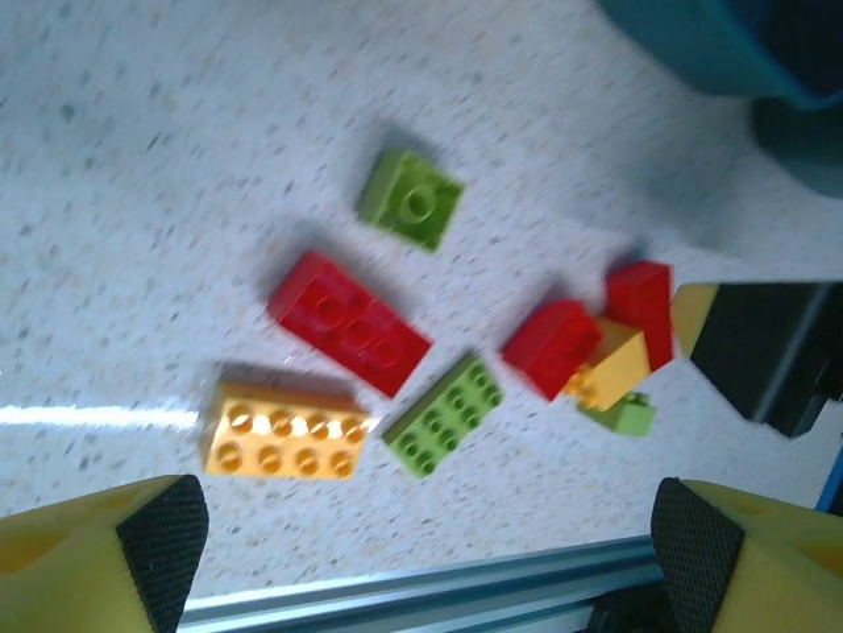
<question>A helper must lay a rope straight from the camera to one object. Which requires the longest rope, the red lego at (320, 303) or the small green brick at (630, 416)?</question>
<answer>the small green brick</answer>
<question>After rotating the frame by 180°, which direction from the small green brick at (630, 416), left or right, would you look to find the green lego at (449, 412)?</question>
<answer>right</answer>
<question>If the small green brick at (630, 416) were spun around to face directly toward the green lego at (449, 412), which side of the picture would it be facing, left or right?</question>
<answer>left</answer>
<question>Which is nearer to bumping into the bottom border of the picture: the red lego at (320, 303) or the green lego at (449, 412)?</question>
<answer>the green lego</answer>
